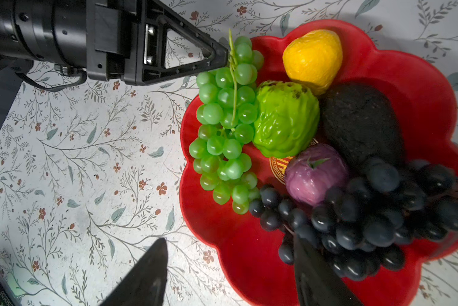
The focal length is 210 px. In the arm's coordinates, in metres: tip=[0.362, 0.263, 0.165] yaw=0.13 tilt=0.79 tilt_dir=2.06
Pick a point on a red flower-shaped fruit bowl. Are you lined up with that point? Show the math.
Red flower-shaped fruit bowl: at (412, 83)
Where the gripper would land, going straight down: (268, 220)
Gap right in the picture ≈ 0.129 m
Gap up in the picture ≈ 0.104 m
Picture right, in the arm's axes = (cos(yaw), sin(yaw)) = (cos(0.13), sin(0.13)) = (0.992, 0.130)
Picture up, in the arm's axes = (-sin(yaw), cos(yaw)) = (-0.130, 0.992)
Move = gap right × picture right + gap up × picture up = 0.129 × (0.992, 0.130) + 0.104 × (-0.130, 0.992) = (0.114, 0.120) m
Target = tip + move = (0.362, 0.263) + (0.114, 0.120) = (0.476, 0.383) m
Length of the move = √(0.114² + 0.120²) = 0.166 m
Lined up (within 0.02 m)? 0.166 ≥ 0.02, so no
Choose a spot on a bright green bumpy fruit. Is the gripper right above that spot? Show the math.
Bright green bumpy fruit: at (286, 102)
Where the gripper would land, going straight down: (268, 220)
Gap right in the picture ≈ 0.026 m
Gap up in the picture ≈ 0.095 m
Picture right, in the arm's axes = (cos(yaw), sin(yaw)) = (cos(0.13), sin(0.13)) = (0.992, 0.130)
Picture up, in the arm's axes = (-sin(yaw), cos(yaw)) = (-0.130, 0.992)
Move = gap right × picture right + gap up × picture up = 0.026 × (0.992, 0.130) + 0.095 × (-0.130, 0.992) = (0.013, 0.098) m
Target = tip + move = (0.362, 0.263) + (0.013, 0.098) = (0.375, 0.361) m
Length of the move = √(0.013² + 0.098²) = 0.099 m
Lined up (within 0.02 m)? 0.099 ≥ 0.02, so no
